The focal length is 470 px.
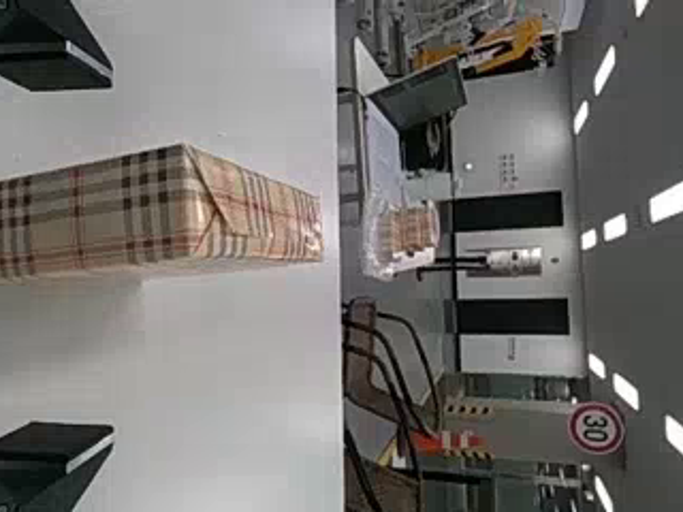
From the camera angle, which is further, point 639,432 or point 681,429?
point 639,432

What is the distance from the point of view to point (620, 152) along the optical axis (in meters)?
6.693

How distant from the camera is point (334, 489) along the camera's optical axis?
20.28 inches

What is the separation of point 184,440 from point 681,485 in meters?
6.249

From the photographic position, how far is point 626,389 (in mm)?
6826

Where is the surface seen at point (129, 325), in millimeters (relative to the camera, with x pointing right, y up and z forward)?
(-119, -39, 258)

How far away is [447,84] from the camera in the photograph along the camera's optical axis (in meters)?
1.240

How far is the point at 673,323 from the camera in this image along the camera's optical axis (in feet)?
16.080

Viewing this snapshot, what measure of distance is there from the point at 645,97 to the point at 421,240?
5732mm

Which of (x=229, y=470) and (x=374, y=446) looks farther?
(x=374, y=446)

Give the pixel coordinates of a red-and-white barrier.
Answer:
(449,440)

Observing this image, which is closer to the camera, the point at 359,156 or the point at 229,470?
the point at 229,470

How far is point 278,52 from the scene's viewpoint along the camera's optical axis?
45.6 centimetres

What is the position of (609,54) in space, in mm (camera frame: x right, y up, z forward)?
(3977, 3001, 6863)

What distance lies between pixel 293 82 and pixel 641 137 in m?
6.605

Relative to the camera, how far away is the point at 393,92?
118.0 cm

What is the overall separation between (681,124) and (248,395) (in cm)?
549.1

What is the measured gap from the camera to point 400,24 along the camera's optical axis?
5.135 m
